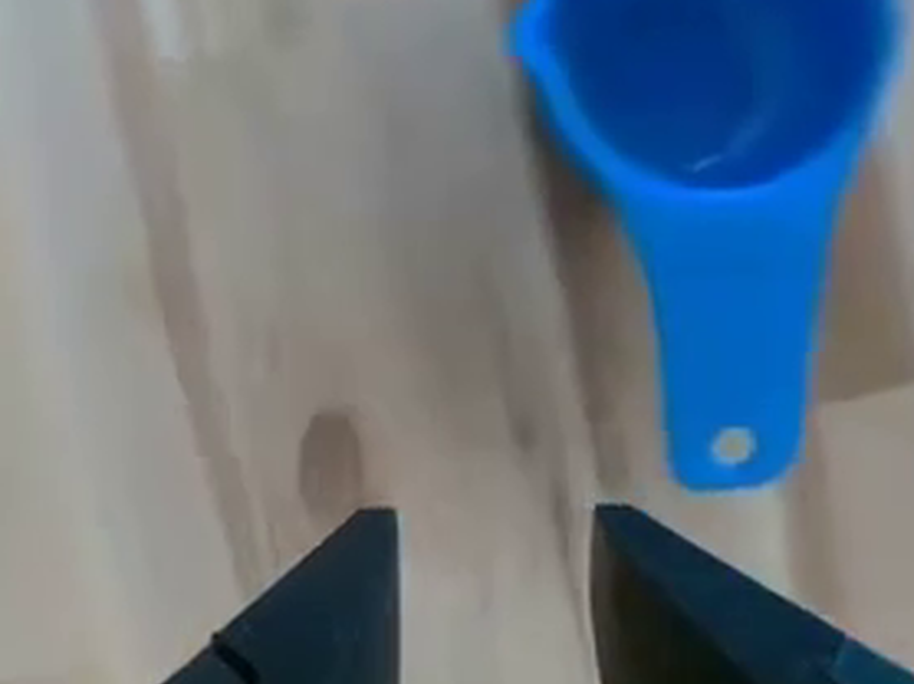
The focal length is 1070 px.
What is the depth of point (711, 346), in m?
0.227
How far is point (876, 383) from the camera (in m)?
0.271
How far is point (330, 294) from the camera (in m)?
0.270
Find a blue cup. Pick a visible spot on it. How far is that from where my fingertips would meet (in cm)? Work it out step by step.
Where the fingertips would meet: at (511, 552), depth ≈ 10.9 cm
Blue cup: at (708, 54), depth ≈ 26.3 cm
Forward = object depth − fingertip depth = 26.3 − 10.9 = 15.4 cm
Right of the fingertips ≈ 6.4 cm
Down from the fingertips ≈ -9.6 cm
Straight-line distance = √(forward² + right² + down²) = √(15.4² + 6.4² + (-9.6)²) = 19.2 cm
